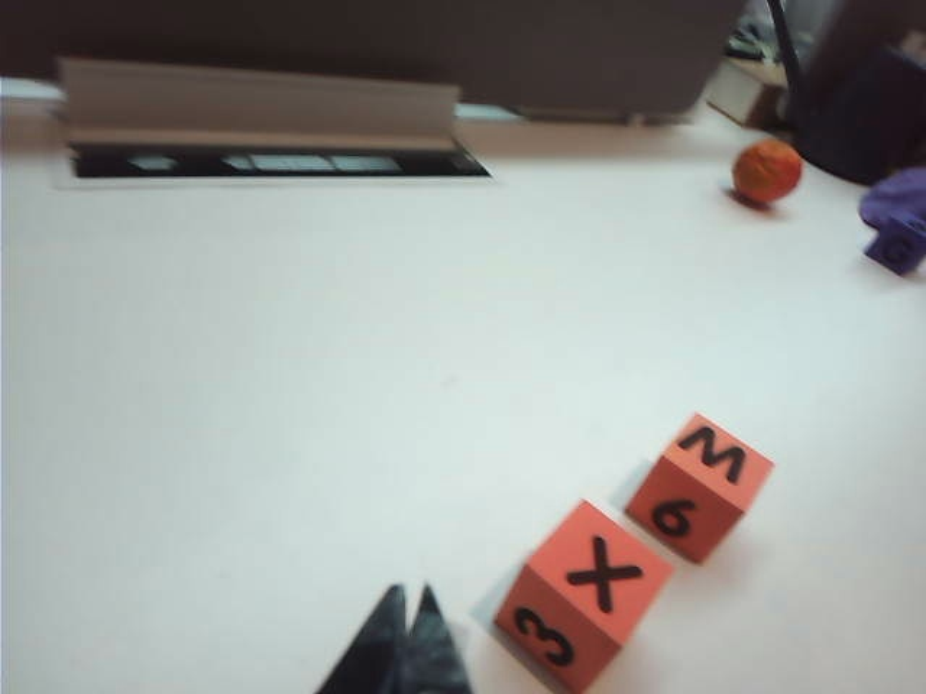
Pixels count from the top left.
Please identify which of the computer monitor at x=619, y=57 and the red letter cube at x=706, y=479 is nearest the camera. the red letter cube
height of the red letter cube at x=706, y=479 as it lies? ~2.0 inches
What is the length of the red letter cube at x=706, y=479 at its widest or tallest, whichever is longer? ~2.8 inches
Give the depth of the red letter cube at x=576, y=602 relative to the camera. ~10.7 inches
